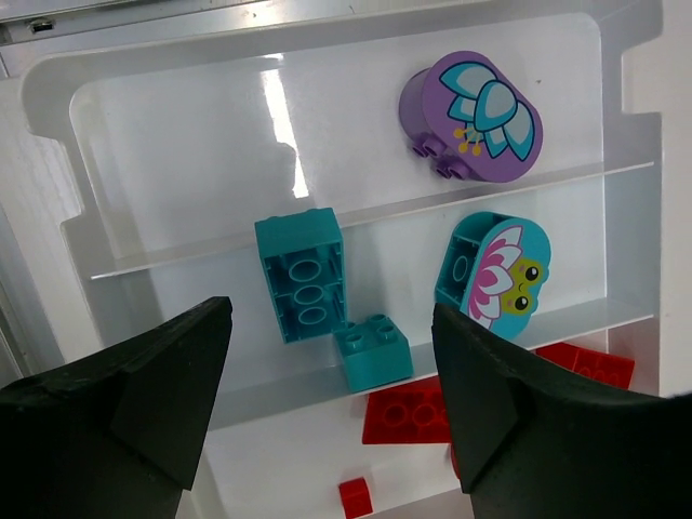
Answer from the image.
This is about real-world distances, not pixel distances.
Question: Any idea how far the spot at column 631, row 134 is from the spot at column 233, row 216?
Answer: about 20.1 centimeters

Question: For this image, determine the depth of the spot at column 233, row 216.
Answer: about 20.0 centimeters

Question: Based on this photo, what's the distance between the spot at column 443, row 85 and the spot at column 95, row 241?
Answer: about 16.1 centimeters

